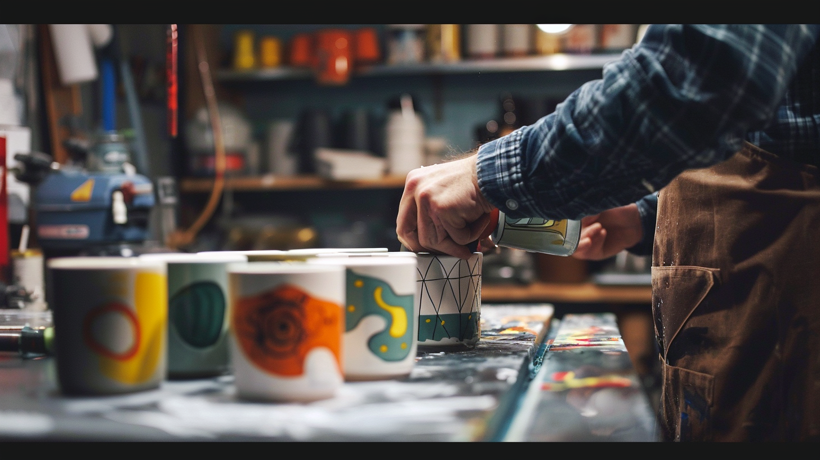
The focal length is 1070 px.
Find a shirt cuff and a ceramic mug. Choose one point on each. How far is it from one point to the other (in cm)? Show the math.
Shirt cuff: at (504, 176), depth ≈ 99.7 cm
Ceramic mug: at (109, 323), depth ≈ 84.2 cm
Offset across the image ≈ 34.9 cm
Depth offset = 99.7 − 84.2 = 15.5 cm
Straight-line distance = √(offset across the image² + depth offset²) = √(34.9² + 15.5²) = 38.2 cm
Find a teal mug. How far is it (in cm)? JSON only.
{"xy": [197, 312], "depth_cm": 88.9}
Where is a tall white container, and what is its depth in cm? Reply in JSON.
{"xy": [404, 138], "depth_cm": 256.1}
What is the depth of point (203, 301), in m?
0.89
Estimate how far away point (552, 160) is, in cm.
96.2
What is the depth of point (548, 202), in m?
0.99
